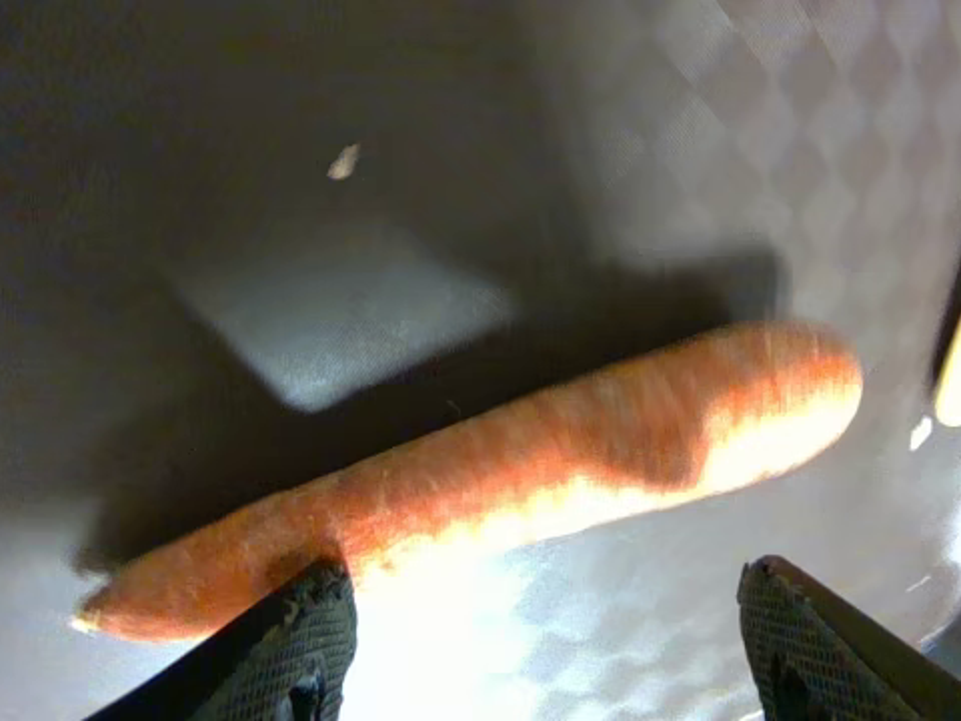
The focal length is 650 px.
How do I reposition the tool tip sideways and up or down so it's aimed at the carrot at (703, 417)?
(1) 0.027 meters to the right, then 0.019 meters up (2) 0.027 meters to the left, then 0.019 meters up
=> (1) 0.027 meters to the right, then 0.019 meters up
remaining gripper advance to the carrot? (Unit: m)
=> 0.018 meters
